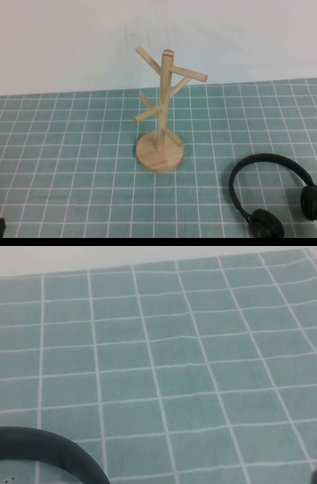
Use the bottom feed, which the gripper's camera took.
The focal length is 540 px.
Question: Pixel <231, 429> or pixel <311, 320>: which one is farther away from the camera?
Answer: Pixel <311, 320>.

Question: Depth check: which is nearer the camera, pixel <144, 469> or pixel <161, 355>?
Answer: Pixel <144, 469>.

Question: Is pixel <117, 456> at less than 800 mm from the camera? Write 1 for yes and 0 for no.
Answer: 1

